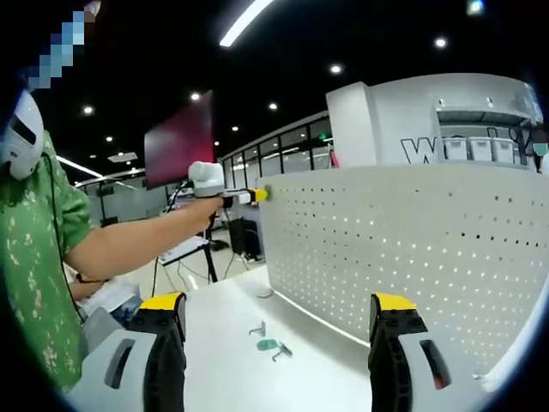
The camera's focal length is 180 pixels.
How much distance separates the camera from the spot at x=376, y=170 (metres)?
approx. 0.241 m
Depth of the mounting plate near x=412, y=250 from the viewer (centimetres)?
approx. 20.9 cm
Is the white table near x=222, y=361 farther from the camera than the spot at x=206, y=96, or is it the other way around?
the spot at x=206, y=96
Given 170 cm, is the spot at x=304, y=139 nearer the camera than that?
no
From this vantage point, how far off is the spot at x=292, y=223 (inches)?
approx. 16.8 in
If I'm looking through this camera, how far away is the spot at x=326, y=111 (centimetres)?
approx. 318.2 cm
